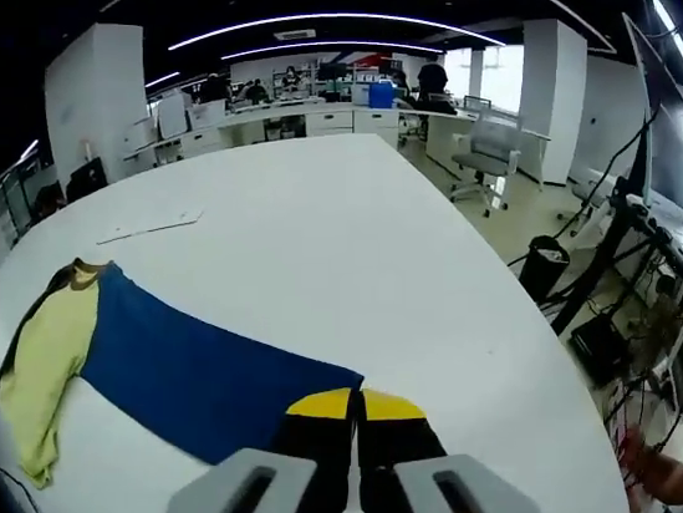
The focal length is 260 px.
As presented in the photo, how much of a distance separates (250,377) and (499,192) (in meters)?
2.880

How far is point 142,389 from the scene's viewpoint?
0.160m

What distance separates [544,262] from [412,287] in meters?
1.299

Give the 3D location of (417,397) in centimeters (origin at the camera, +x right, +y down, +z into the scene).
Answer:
(5.4, 10.1, 16.3)

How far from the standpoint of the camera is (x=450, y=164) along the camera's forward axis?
8.557ft

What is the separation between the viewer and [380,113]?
199.4 centimetres

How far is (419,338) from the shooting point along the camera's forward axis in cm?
20.6

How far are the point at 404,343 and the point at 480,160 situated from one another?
2.311 m

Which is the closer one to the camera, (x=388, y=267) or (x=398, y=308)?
(x=398, y=308)

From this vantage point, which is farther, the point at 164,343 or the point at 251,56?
the point at 251,56

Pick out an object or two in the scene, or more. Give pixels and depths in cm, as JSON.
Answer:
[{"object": "blue sleeve", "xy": [207, 377], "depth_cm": 17.7}]

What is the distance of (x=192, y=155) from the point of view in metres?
1.922

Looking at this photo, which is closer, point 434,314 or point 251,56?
point 434,314

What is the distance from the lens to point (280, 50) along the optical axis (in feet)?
15.101

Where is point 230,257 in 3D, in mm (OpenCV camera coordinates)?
(-141, 0, 314)

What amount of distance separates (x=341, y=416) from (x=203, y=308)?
216 mm

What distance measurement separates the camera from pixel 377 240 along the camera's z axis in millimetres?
325

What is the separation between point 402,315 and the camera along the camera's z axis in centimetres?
22.8
